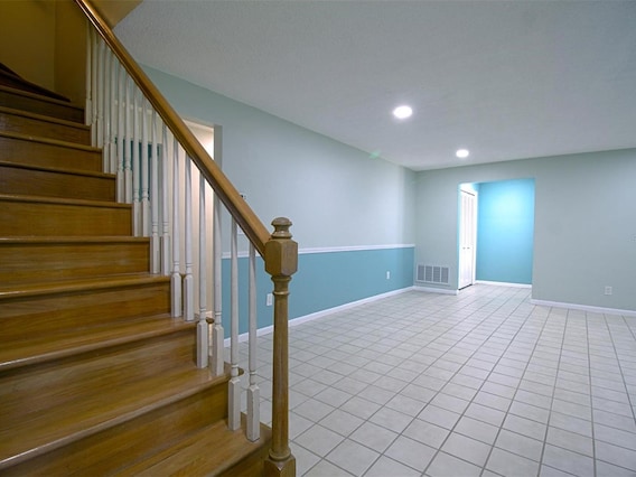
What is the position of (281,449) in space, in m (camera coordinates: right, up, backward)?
(-0.13, -0.77, -1.18)

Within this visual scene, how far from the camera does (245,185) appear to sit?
10.7ft

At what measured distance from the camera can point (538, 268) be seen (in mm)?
5325

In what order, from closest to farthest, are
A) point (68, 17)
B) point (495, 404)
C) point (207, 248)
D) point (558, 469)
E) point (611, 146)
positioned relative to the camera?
point (558, 469) < point (495, 404) < point (68, 17) < point (207, 248) < point (611, 146)

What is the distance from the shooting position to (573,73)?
8.46 feet

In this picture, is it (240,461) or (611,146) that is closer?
(240,461)

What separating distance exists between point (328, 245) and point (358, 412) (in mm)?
2520

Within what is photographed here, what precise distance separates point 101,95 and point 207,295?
250cm

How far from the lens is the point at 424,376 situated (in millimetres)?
2604

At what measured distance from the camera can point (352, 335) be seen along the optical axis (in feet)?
11.8

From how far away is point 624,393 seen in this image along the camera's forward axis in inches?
93.9

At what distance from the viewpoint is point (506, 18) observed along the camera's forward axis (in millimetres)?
1947

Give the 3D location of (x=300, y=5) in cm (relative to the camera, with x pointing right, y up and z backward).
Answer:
(-10, 134, -187)

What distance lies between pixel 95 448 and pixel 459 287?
6.42 metres

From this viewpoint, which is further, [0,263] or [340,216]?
[340,216]

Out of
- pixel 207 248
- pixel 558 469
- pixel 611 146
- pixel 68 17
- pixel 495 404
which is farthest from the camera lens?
pixel 611 146

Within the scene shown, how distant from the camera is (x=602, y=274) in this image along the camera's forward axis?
485 cm

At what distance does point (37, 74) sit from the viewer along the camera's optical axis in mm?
2797

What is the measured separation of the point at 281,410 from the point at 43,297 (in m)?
1.00

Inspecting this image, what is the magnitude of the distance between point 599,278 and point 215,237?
582 cm

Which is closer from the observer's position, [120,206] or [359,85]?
[120,206]

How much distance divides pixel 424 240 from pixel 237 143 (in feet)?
14.6

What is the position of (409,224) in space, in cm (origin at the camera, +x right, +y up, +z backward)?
(177, 27, -636)
